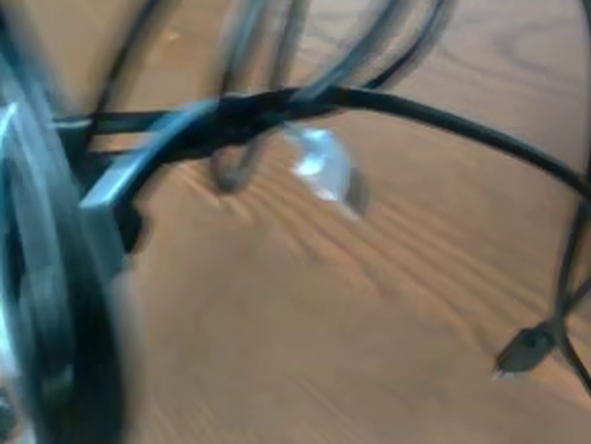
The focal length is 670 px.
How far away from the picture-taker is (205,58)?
2.948 feet

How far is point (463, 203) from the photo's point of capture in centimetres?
46.8

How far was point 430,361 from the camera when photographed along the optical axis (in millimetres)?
399

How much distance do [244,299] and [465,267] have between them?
182mm

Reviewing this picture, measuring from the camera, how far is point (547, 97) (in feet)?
1.609

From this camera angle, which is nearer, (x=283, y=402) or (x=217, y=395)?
(x=283, y=402)

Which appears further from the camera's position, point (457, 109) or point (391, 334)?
point (457, 109)

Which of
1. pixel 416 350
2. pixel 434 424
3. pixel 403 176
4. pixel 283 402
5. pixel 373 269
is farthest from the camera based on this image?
pixel 403 176

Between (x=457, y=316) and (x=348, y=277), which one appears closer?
(x=457, y=316)

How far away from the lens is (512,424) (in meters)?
0.347

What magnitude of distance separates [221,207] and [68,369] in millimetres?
533

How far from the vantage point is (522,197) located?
0.442 m

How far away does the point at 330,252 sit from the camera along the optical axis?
51.1 cm

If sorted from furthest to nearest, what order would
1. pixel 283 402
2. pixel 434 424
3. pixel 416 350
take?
pixel 283 402
pixel 416 350
pixel 434 424

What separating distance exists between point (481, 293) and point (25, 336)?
0.345m

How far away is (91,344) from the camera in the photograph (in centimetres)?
10.7

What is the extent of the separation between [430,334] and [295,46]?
0.466m

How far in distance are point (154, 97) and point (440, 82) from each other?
47.0 centimetres

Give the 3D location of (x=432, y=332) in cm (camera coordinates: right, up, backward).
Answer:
(8.4, -6.7, -41.1)

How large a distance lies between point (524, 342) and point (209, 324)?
9.98 inches

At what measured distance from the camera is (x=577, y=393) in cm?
34.0

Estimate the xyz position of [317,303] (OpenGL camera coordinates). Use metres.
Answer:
(0.016, -0.059, -0.482)

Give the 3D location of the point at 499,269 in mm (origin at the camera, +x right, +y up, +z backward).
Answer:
(127, -29, -415)
